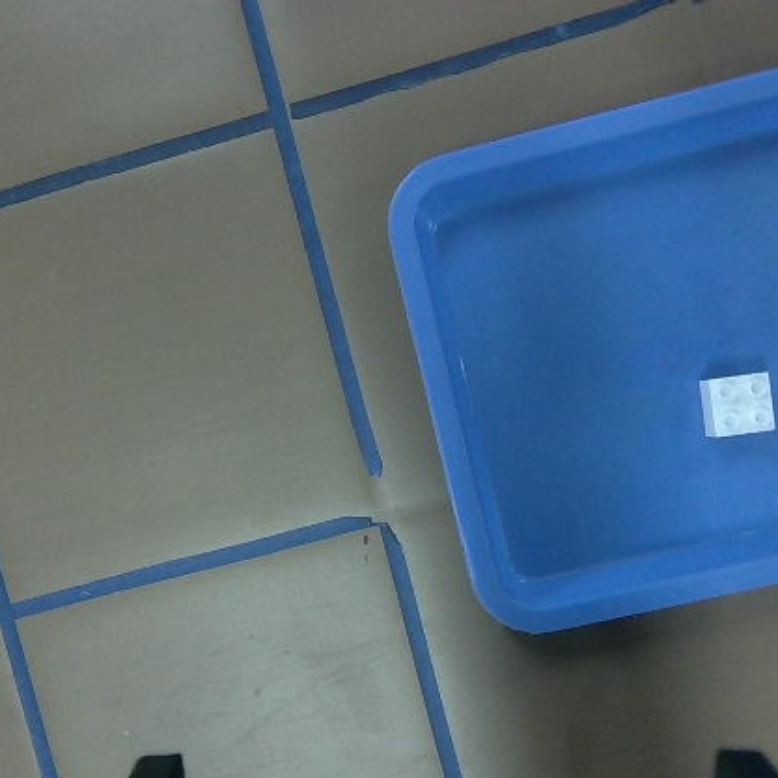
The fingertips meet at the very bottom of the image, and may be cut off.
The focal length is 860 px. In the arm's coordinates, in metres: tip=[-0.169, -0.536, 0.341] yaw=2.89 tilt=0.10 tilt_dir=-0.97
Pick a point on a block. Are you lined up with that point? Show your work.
Block: pixel (737, 402)
Going straight down, the gripper lands at: (454, 532)
Gap right in the image ~ 0.154 m
Gap up in the image ~ 0.072 m
Image right, in the arm's axes = (cos(yaw), sin(yaw)) = (cos(2.89), sin(2.89)) = (-0.969, 0.249)
Image up, in the arm's axes = (-sin(yaw), cos(yaw)) = (-0.249, -0.969)
Move = gap right * image right + gap up * image up = 0.154 * (-0.969, 0.249) + 0.072 * (-0.249, -0.969) = (-0.167, -0.031) m
Target = tip + move = (-0.169, -0.536) + (-0.167, -0.031) = (-0.336, -0.567) m
Length of the move = sqrt((-0.167)**2 + (-0.031)**2) = 0.170 m
Lined up (within 0.02 m)? 0.170 >= 0.02, so no
